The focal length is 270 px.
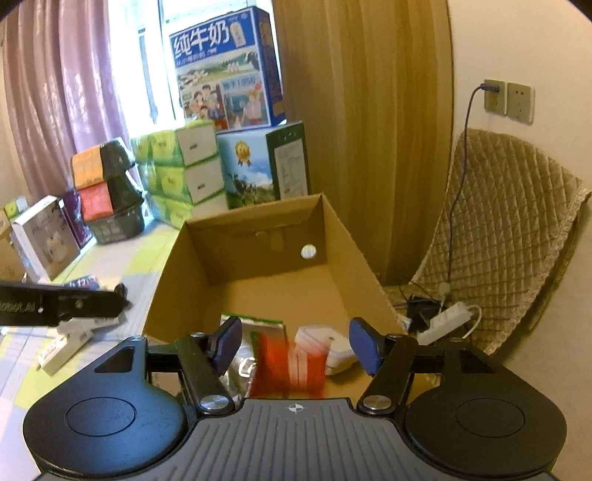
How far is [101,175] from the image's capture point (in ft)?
1.73

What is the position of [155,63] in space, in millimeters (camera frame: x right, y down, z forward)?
(-854, -1176, 1234)

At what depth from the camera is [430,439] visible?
42 millimetres

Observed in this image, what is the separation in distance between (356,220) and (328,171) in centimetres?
18.4

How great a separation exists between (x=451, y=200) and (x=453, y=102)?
0.31 meters

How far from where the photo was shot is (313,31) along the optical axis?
0.51 m

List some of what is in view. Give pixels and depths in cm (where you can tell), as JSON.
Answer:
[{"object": "quilted cushion", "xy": [500, 229], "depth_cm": 50.5}, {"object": "red candy", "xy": [289, 366]}]

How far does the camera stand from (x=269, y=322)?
35.9 centimetres

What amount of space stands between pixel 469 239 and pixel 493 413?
710 mm

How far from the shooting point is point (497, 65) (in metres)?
0.41

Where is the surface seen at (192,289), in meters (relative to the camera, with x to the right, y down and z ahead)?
(-0.144, 0.047, 0.367)

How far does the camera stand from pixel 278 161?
0.54 meters

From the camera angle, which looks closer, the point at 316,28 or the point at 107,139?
the point at 316,28

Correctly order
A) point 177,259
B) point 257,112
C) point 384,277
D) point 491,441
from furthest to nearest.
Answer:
point 384,277 → point 257,112 → point 177,259 → point 491,441

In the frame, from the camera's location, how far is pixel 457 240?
67.0cm

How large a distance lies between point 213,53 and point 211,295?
1.619ft

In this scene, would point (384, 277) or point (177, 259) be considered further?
point (384, 277)

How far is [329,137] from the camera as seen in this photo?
2.206 ft
